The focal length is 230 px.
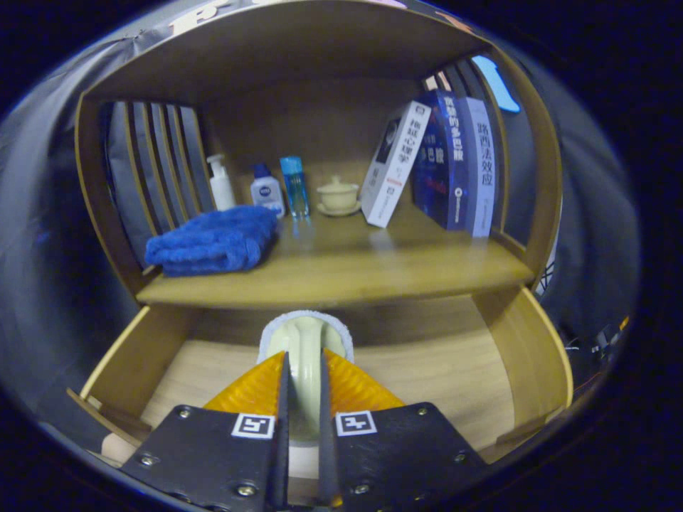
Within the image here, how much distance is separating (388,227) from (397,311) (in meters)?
0.158

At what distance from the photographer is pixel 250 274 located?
0.274 meters

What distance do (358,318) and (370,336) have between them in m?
0.044

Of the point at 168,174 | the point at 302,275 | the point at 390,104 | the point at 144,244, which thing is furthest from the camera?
the point at 144,244

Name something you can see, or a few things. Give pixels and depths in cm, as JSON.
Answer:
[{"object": "wooden counter", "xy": [342, 274], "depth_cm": 26.0}, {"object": "cream lidded cup", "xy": [338, 195], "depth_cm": 40.7}, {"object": "open light wooden drawer", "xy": [477, 384], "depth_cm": 21.6}, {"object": "folded blue towel", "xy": [214, 241], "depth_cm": 25.8}]

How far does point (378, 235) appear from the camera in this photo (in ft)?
1.169

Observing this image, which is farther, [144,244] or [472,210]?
[144,244]

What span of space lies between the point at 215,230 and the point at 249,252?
5.9 centimetres

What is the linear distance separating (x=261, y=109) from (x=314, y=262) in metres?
0.428

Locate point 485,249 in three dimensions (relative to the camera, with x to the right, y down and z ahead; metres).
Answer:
(0.207, -0.012, 0.286)

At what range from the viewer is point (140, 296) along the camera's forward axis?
9.15 inches

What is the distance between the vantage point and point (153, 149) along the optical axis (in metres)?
0.257

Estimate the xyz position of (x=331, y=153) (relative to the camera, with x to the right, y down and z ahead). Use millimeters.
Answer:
(-15, -259, 470)

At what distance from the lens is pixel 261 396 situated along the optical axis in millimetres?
82

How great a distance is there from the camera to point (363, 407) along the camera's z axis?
0.253ft

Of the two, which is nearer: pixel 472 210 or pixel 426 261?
pixel 426 261

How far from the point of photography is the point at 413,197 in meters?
0.507

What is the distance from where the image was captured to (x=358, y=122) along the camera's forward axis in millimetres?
431
